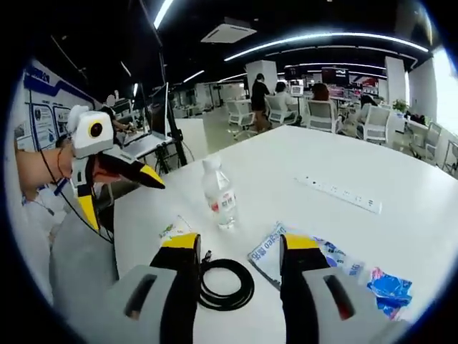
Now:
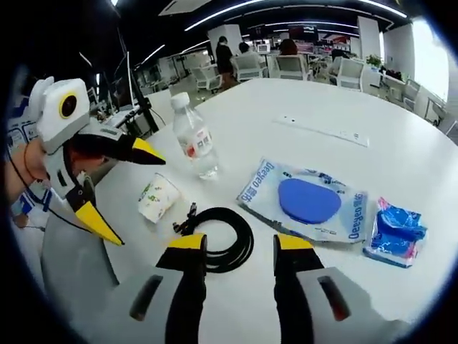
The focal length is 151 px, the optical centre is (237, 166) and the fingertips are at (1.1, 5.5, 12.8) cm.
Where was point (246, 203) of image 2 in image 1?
[254, 261]
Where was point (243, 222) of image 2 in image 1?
[248, 275]
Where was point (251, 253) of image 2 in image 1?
[250, 300]
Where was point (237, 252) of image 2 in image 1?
[238, 298]
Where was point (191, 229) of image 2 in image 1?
[202, 272]
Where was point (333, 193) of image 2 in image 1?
[333, 261]
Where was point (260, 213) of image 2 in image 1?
[264, 271]
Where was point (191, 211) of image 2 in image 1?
[206, 258]
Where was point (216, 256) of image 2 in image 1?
[219, 298]
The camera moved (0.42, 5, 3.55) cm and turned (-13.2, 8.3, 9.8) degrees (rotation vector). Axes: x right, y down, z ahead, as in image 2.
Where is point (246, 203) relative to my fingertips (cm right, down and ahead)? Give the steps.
In image 1: (254, 261)
Lens distortion: too large to triangulate
Depth ≈ 23.7 cm
Right of the camera = (x - centre x) × depth / focal length = (246 - 237) × 23.7 / 151 = 1.4 cm
Down from the camera = (y - centre y) × depth / focal length = (203 - 166) × 23.7 / 151 = 5.8 cm
From the fingertips = (right, down, depth) - fingertips = (1.4, 5.8, 23.7) - (1.1, 5.5, 12.8) = (0.3, 0.3, 10.9) cm
Is that point where the fingertips would close? no
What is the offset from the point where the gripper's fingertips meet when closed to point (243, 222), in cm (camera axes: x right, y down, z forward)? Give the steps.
In image 1: (248, 275)
Lens distortion: too large to triangulate
Depth ≈ 21.9 cm
Right of the camera ≈ 1.0 cm
Down from the camera ≈ 8.5 cm
From the fingertips = (right, down, depth) - fingertips = (1.0, 8.5, 21.9) - (1.1, 5.5, 12.8) = (-0.1, 3.0, 9.1) cm
Is that point where the fingertips would close? no
